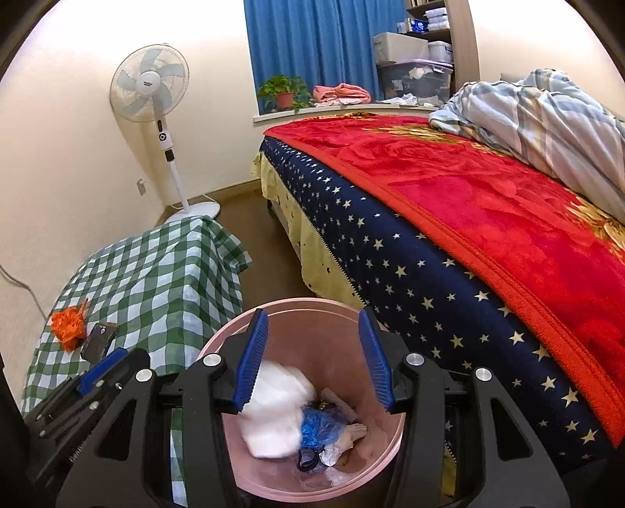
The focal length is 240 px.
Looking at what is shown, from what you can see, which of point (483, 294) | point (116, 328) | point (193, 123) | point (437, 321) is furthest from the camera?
point (193, 123)

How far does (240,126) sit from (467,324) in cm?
157.8

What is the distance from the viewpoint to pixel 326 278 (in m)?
0.404

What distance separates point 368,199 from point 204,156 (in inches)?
56.37

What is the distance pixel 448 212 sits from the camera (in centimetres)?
19.7

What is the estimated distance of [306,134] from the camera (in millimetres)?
599

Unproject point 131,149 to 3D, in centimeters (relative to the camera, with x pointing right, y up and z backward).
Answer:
(-100.7, 59.4, -95.3)

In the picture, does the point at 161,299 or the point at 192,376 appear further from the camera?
the point at 161,299

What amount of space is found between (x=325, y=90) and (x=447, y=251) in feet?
6.329

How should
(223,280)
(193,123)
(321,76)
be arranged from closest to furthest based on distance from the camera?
1. (223,280)
2. (193,123)
3. (321,76)

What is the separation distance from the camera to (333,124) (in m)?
0.761

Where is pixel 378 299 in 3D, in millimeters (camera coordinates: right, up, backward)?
(74, -48, -257)

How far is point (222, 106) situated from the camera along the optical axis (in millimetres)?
1201

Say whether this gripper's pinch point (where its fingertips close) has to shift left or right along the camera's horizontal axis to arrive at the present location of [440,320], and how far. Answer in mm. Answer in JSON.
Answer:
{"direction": "right", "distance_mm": 97}

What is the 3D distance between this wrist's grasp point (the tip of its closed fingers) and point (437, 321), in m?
0.104

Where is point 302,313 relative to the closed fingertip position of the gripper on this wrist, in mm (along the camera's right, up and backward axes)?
(-14, -40, -189)

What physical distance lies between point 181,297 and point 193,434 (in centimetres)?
32.4

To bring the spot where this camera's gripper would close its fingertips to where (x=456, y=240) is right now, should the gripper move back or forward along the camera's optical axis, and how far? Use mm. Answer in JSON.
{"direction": "forward", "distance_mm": 39}

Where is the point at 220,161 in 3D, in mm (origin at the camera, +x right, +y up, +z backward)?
(-596, 619, -1396)

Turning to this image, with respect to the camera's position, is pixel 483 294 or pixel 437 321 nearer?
pixel 483 294

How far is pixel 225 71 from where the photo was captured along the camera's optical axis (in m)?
1.074

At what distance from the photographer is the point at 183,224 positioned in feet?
1.691

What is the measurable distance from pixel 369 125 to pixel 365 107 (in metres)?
0.990

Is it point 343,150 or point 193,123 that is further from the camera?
point 193,123

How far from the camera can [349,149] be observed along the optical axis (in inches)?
15.30

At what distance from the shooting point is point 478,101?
0.458 m

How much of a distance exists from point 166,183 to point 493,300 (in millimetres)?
1703
